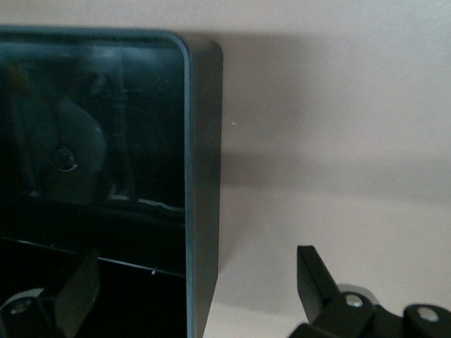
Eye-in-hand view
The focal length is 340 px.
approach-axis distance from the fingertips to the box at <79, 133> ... 14 centimetres
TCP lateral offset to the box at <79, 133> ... Left: 11 centimetres
